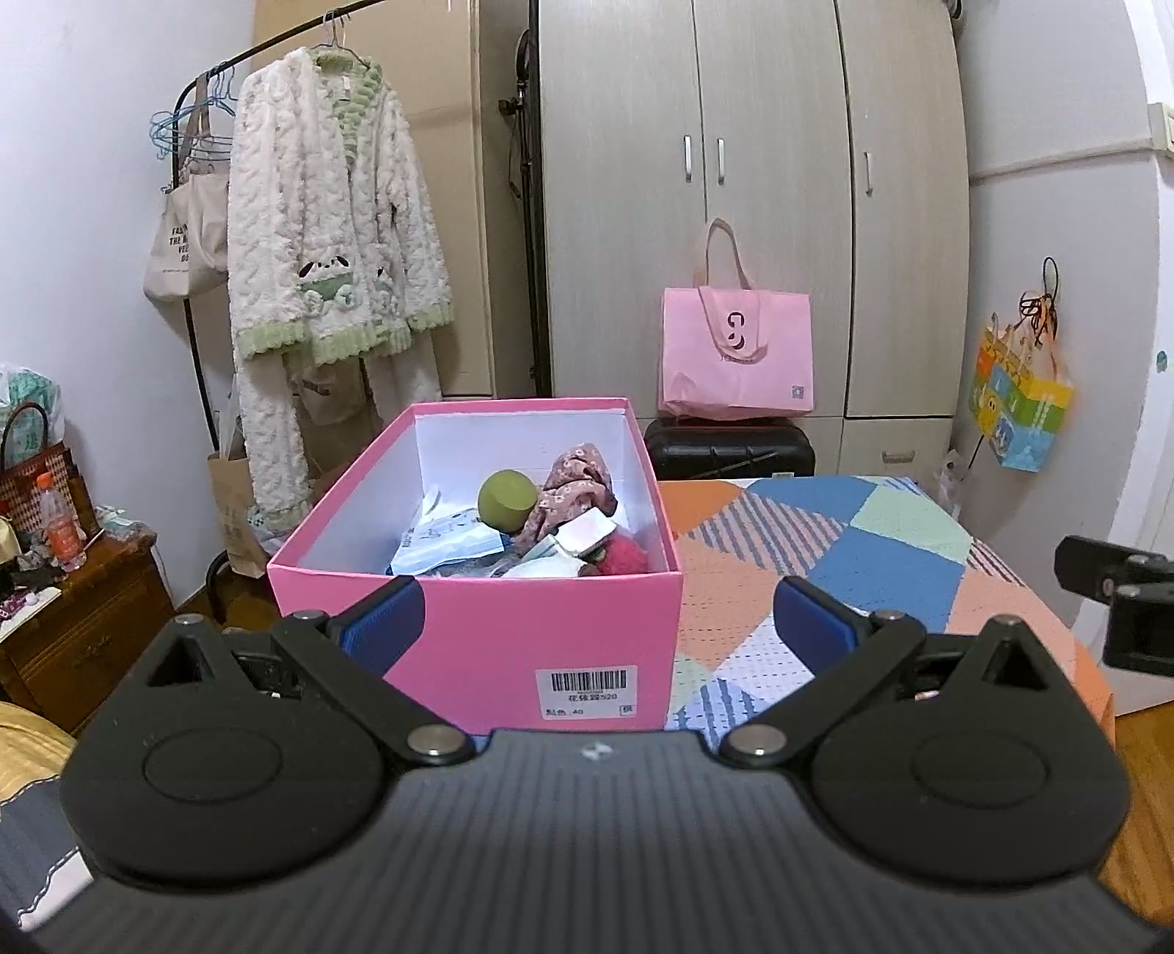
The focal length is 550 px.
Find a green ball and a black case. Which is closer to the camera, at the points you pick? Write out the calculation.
Green ball: pixel (507, 498), depth ≈ 36.1 cm
Black case: pixel (687, 448), depth ≈ 107.2 cm
Comparison: 36.1 < 107.2
Answer: green ball
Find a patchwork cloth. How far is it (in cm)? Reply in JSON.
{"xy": [870, 541], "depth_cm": 45.1}
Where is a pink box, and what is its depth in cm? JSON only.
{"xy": [483, 664], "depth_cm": 24.8}
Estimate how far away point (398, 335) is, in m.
1.118
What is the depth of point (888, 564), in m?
0.414
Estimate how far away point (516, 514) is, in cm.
35.9
